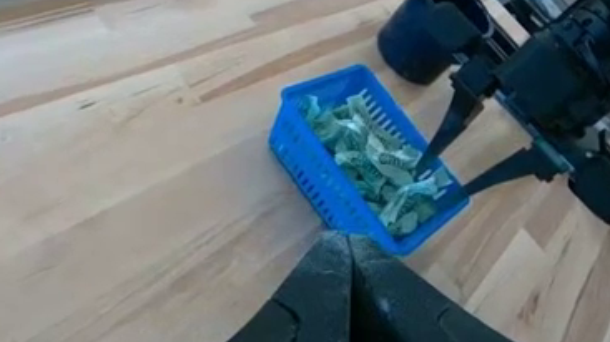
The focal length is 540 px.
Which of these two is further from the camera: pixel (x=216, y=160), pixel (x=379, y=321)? Pixel (x=216, y=160).
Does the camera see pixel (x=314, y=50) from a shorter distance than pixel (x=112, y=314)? No.
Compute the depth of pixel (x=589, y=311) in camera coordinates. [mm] 572 mm.
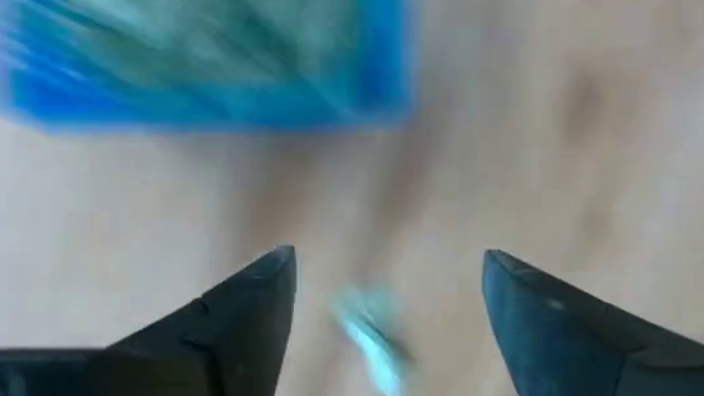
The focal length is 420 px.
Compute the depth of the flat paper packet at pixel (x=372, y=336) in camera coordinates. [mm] 226 mm.
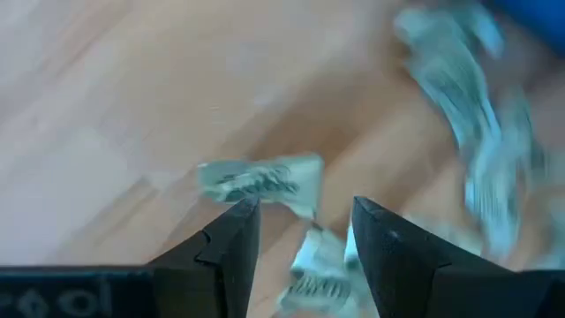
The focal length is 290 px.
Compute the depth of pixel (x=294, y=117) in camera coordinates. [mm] 131 mm.
